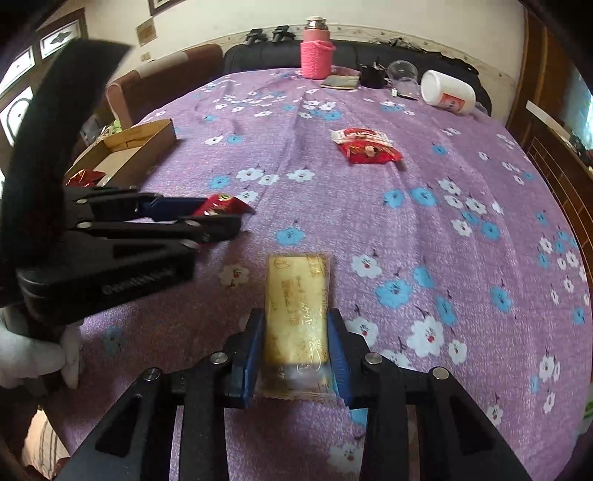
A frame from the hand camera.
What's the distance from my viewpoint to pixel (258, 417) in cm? 9.9 cm
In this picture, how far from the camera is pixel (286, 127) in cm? 26.9 cm
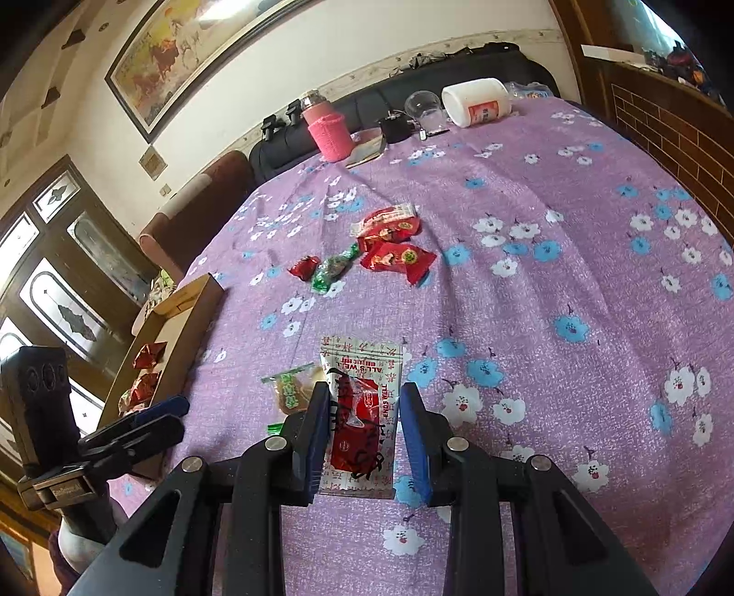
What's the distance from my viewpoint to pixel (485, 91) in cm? 33.6 cm
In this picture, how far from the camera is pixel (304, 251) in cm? 35.6 cm
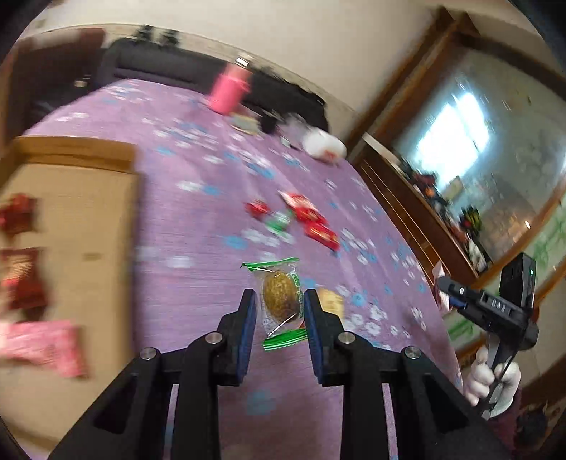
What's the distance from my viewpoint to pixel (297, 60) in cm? 136.7 cm
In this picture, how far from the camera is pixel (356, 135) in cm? 164.1 cm
